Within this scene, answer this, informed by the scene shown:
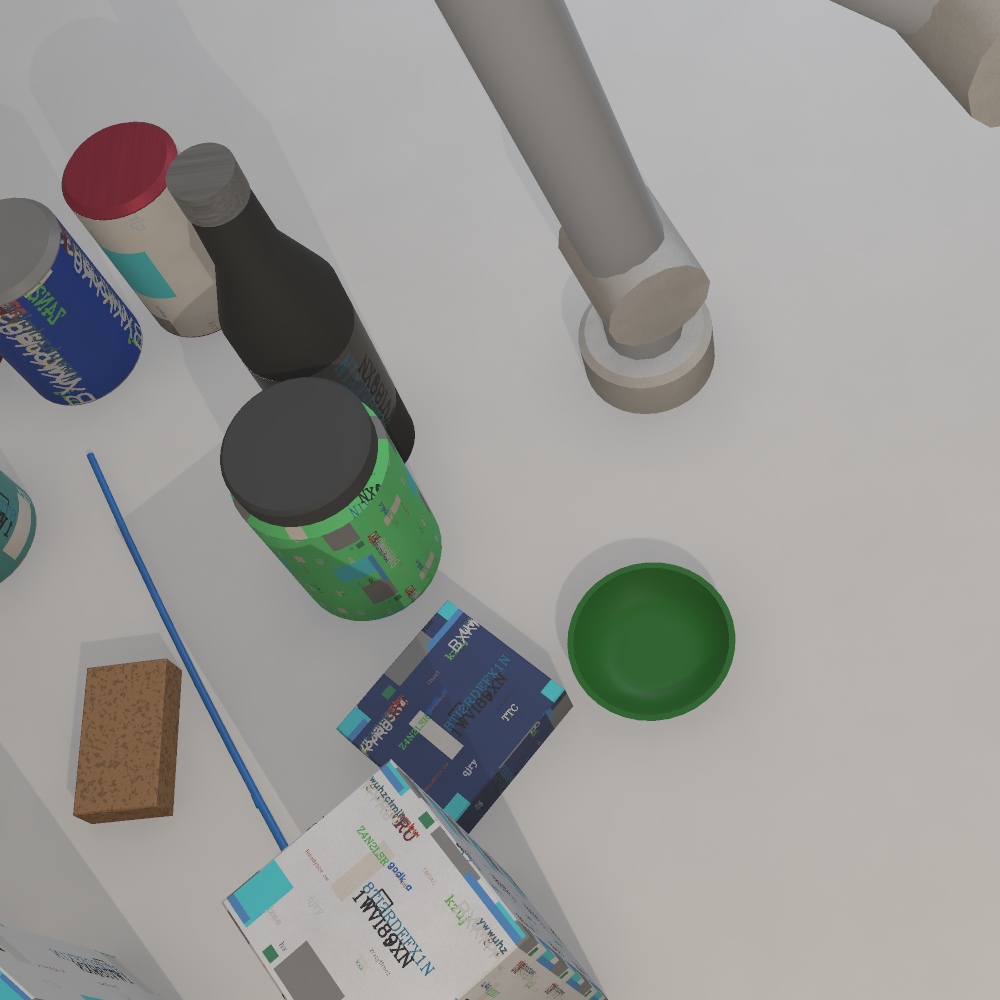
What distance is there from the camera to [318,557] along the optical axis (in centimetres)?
60.6

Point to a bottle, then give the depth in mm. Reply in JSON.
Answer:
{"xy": [279, 292], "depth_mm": 580}

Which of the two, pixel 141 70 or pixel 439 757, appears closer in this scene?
pixel 439 757

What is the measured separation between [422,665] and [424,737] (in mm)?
36

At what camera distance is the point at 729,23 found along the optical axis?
32.19 inches

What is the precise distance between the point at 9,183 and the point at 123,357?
20.0 cm

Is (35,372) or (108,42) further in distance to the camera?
(108,42)

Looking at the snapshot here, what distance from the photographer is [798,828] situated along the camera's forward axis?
0.597 meters

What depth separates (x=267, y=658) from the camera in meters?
0.687

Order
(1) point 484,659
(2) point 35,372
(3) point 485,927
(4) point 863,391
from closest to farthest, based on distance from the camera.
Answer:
1. (3) point 485,927
2. (1) point 484,659
3. (4) point 863,391
4. (2) point 35,372

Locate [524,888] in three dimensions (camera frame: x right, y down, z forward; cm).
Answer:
(1.1, 18.1, 60.9)

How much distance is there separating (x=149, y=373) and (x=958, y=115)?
49.8 cm

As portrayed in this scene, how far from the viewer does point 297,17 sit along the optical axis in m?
0.897

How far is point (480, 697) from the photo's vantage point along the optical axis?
2.049ft

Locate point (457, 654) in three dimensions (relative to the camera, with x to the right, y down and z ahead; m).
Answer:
(-0.021, 0.075, 0.637)

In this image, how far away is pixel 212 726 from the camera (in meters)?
0.676

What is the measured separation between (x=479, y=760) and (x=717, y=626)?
0.433ft

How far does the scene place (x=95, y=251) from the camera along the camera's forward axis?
0.839 m

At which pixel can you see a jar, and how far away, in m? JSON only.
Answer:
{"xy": [331, 498], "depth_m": 0.573}
